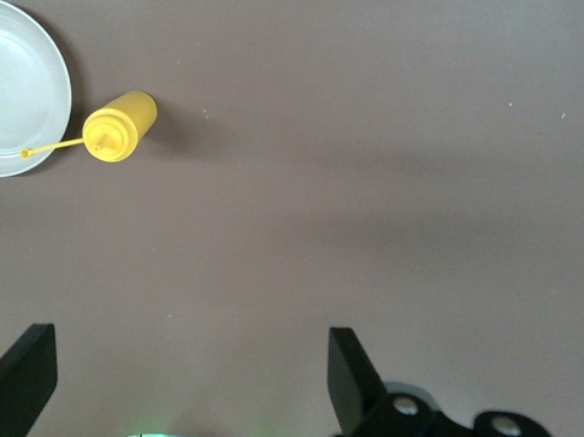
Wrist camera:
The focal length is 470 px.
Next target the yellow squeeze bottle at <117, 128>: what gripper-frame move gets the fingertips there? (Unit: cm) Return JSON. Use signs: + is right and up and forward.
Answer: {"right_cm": -7.9, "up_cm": 6.6, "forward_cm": 23.7}
